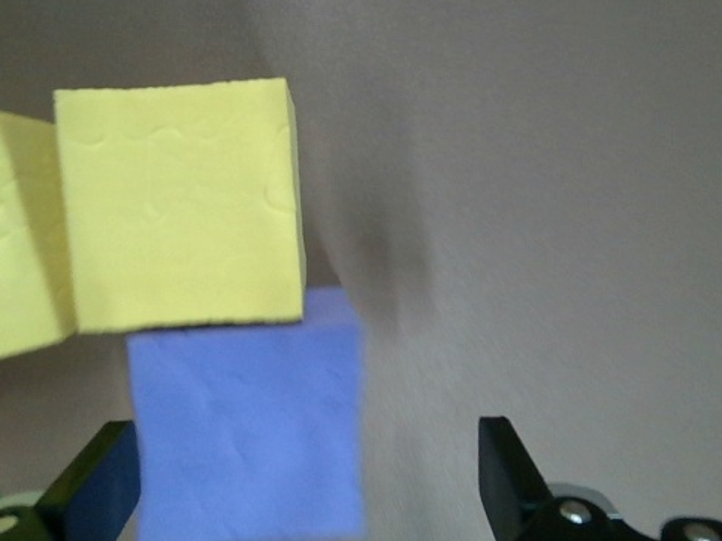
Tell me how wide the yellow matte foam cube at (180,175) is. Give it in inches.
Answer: 2.4 in
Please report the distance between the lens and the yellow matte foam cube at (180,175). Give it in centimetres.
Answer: 15.1 cm
